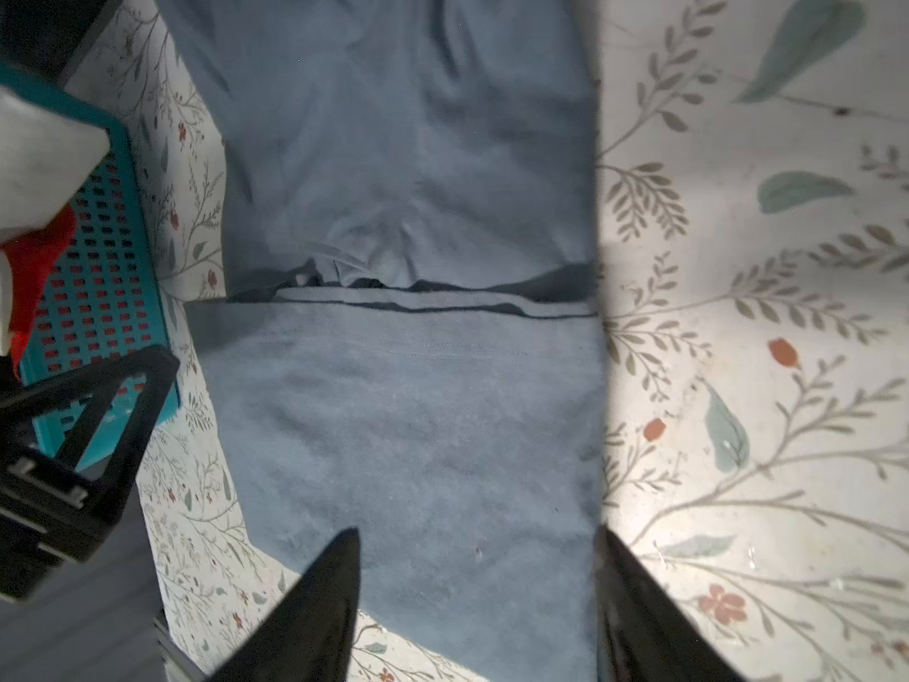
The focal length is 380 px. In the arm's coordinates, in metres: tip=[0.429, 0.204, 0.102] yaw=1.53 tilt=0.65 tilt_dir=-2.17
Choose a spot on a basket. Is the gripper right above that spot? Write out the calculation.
Basket: pixel (100, 314)
Spot straight below the gripper: (572, 440)
Error right in the picture ≈ -0.416 m
Error up in the picture ≈ 0.031 m
Picture right, in the arm's axes = (cos(yaw), sin(yaw)) = (cos(1.53), sin(1.53)) = (0.041, 0.999)
Picture up, in the arm's axes = (-sin(yaw), cos(yaw)) = (-0.999, 0.041)
Move = error right × picture right + error up × picture up = -0.416 × (0.041, 0.999) + 0.031 × (-0.999, 0.041) = (-0.048, -0.414) m
New position = tip + move = (0.429, 0.204) + (-0.048, -0.414) = (0.381, -0.210) m
Distance to move = √((-0.048)² + (-0.414)²) = 0.417 m
Lined up (within 0.02 m)? 0.417 ≥ 0.02, so no
